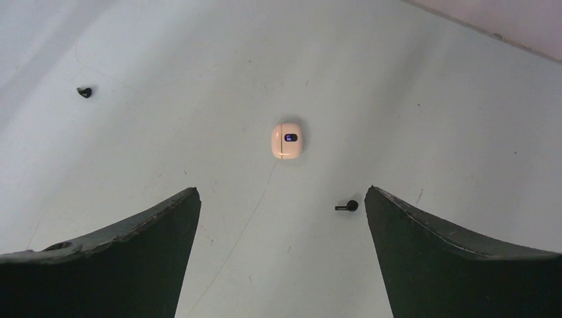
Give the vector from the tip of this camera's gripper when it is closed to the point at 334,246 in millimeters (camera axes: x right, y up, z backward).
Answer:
(68, -98, -229)

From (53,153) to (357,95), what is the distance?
485 millimetres

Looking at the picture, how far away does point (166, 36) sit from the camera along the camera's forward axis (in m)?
0.504

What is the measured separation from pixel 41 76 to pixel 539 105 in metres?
0.814

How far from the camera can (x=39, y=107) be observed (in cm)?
46.8

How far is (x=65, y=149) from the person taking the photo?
0.441m

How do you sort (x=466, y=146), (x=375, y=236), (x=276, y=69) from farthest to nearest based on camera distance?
1. (x=276, y=69)
2. (x=466, y=146)
3. (x=375, y=236)

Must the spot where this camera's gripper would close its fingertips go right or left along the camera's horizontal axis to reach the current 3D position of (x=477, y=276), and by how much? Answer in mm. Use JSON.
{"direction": "right", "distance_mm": 45}

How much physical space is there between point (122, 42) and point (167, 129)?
0.203 metres

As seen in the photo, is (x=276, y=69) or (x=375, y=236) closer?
(x=375, y=236)

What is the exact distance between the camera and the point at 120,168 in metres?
0.427

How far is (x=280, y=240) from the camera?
384 mm

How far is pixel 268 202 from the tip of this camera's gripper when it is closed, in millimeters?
256

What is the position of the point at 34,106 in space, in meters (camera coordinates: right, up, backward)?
(-0.413, 0.090, -0.469)

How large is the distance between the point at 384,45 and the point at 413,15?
0.285ft

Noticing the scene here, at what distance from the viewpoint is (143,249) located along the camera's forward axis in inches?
3.51

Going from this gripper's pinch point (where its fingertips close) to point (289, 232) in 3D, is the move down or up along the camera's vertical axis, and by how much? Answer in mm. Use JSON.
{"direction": "down", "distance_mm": 81}

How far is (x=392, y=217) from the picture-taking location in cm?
11.3

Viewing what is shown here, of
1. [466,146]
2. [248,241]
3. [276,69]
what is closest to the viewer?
[248,241]

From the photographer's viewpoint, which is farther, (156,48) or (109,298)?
(156,48)

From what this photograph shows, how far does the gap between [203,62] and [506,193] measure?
502 mm

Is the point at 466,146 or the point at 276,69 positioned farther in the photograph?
the point at 276,69

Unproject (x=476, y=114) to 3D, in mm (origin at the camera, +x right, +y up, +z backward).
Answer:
(294, 69, -430)

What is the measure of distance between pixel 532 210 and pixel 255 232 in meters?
0.377

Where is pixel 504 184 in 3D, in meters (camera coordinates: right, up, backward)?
(0.309, -0.034, -0.394)

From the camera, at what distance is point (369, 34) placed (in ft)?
1.601

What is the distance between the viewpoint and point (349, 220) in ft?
1.273
